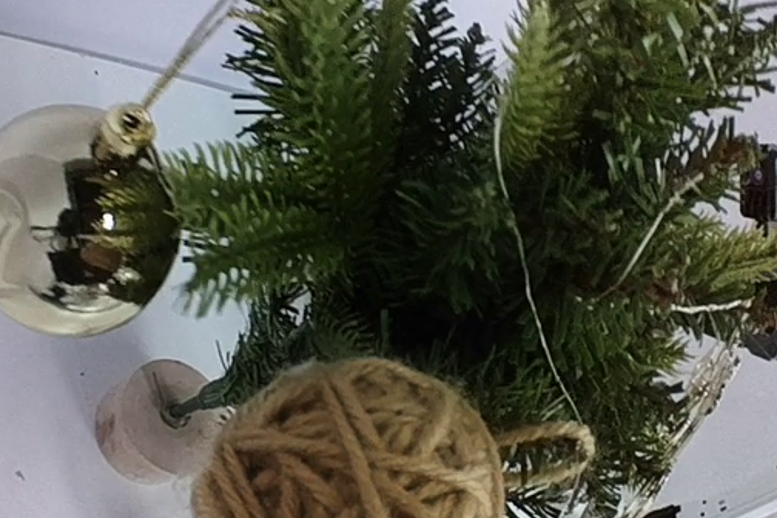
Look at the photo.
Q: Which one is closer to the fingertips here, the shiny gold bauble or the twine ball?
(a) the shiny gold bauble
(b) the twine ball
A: b
